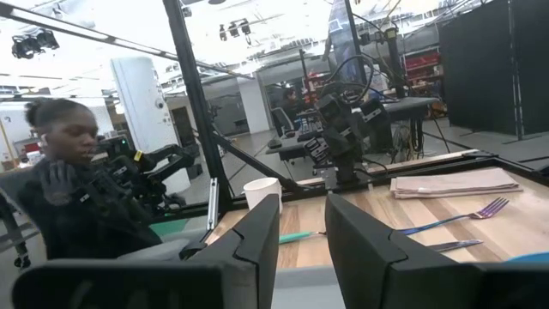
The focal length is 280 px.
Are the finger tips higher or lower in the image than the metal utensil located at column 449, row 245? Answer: higher
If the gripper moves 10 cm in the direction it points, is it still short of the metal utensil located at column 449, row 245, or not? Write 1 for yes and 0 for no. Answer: 1
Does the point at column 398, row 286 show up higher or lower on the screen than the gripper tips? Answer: lower
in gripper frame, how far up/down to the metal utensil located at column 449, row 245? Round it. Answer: down 23 cm
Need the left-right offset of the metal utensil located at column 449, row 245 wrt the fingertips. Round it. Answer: right 26 cm
